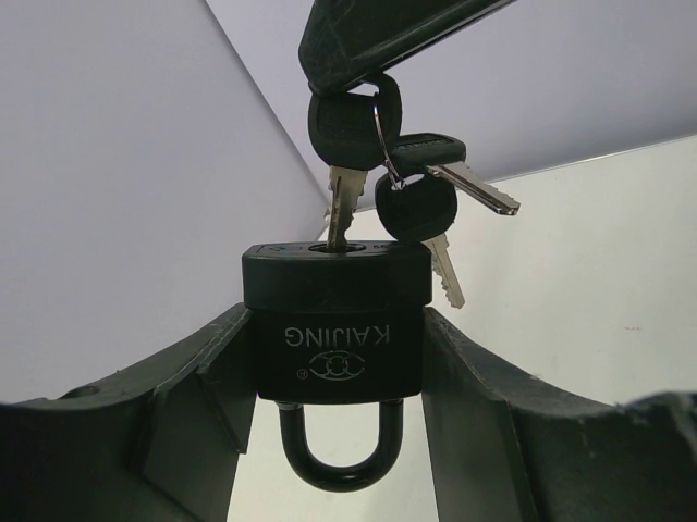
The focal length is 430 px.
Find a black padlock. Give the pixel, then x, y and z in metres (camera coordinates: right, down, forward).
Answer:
(332, 326), at (-0.006, 0.017, 0.119)

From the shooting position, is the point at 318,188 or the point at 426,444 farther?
the point at 318,188

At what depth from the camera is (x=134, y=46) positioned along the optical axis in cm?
58.3

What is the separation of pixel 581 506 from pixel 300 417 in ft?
0.353

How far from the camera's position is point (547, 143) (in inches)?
25.57

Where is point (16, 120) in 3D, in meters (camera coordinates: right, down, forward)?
(-0.368, -0.159, 0.461)

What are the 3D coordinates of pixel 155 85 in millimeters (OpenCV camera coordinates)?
(-283, -257, 603)

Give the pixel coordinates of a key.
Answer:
(344, 207)

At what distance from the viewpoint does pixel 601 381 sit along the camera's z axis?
1.098ft

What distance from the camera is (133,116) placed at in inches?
22.45

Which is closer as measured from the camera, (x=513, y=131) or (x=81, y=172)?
(x=81, y=172)

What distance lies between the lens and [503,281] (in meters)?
0.473

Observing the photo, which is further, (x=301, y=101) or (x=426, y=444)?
(x=301, y=101)

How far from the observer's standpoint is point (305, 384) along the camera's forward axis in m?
0.123

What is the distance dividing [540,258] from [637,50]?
0.305 metres

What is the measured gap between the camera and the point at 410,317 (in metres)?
0.123

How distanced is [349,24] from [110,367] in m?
0.533

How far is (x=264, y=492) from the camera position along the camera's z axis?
405 millimetres

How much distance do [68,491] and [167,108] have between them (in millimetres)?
660
